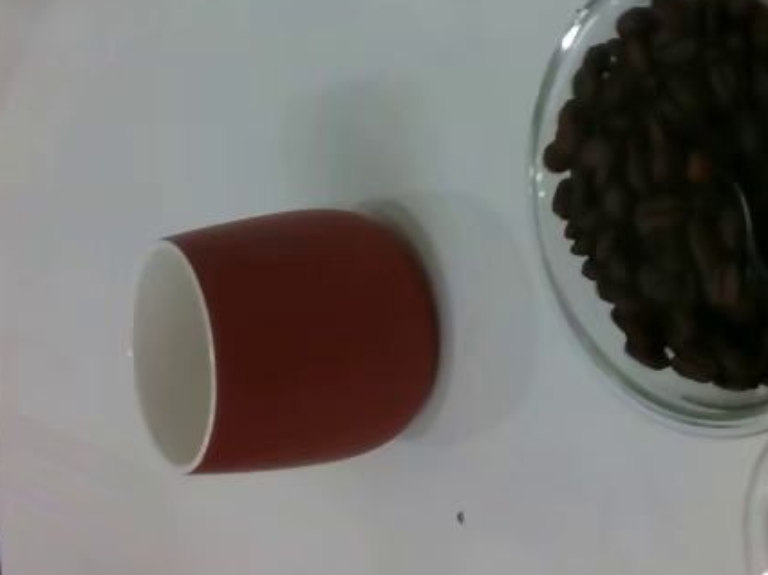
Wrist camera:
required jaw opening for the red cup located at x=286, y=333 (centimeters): 11.1
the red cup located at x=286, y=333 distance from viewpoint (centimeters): 35.5
